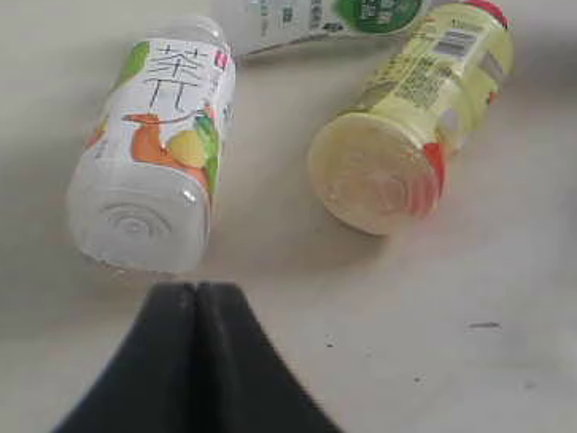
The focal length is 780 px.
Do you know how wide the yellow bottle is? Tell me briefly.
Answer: About 58 mm.
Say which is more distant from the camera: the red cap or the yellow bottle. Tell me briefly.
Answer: The red cap is deeper.
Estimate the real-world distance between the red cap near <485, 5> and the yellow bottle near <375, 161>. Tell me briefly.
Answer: That's roughly 184 mm.
